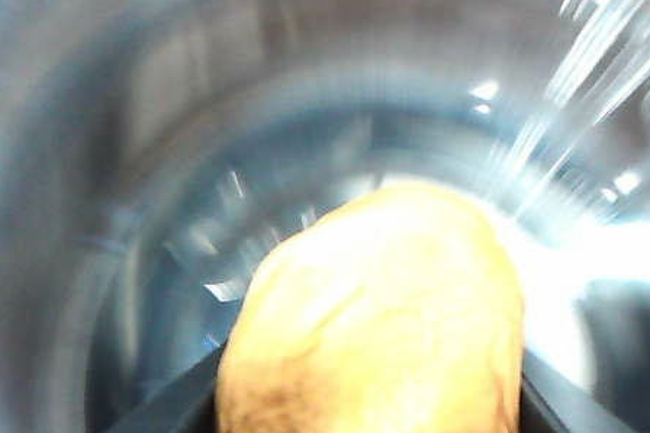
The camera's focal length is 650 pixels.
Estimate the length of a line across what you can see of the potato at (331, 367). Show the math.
Actual size ~ 4.4 cm
Edges: (221, 365), (518, 373)
Apparent size = sqrt((518 - 221)**2 + (373 - 365)**2) = 297 px
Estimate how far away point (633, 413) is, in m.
0.190
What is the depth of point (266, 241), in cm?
21.9
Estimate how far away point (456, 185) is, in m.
0.211
